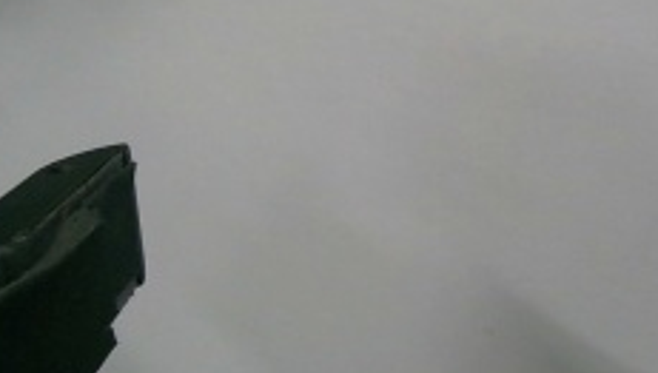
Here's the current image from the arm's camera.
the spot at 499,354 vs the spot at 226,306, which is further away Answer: the spot at 226,306
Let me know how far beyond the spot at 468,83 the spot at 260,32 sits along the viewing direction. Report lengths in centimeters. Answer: approx. 3.5 centimetres
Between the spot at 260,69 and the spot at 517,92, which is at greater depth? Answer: the spot at 260,69
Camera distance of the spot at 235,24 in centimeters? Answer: approx. 22.5 centimetres
